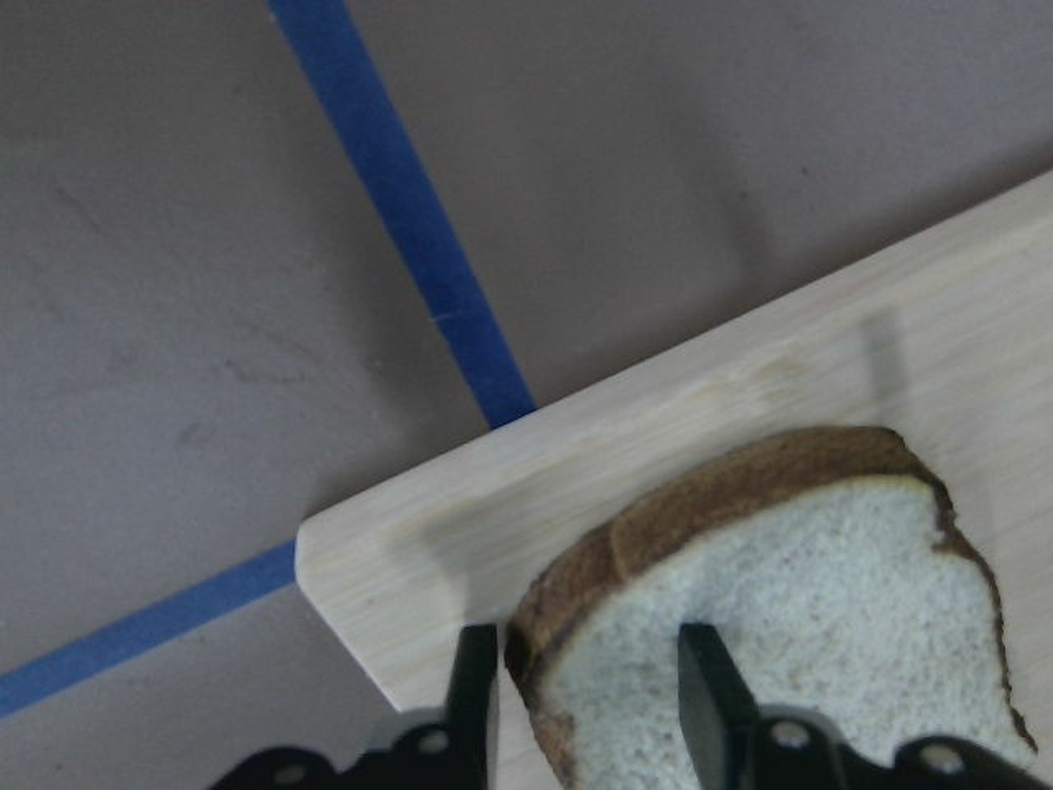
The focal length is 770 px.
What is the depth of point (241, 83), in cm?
11.5
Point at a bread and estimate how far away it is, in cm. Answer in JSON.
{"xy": [813, 542], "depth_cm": 14.3}
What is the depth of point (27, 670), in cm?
15.6
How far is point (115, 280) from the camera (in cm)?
12.4
